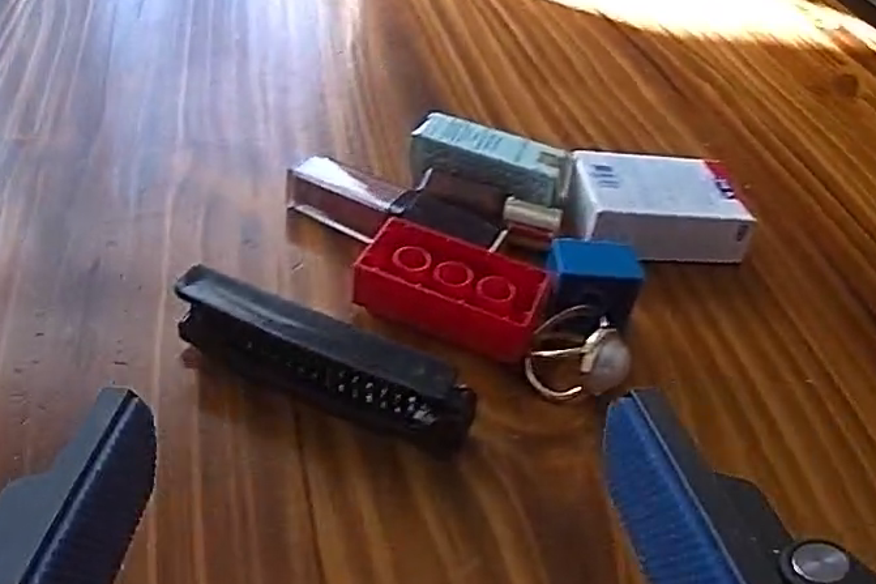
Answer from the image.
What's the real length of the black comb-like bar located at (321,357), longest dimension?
0.098m
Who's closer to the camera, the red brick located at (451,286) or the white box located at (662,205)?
the red brick
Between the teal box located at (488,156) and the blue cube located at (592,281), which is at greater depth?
the teal box
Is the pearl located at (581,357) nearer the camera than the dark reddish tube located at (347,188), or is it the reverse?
the pearl
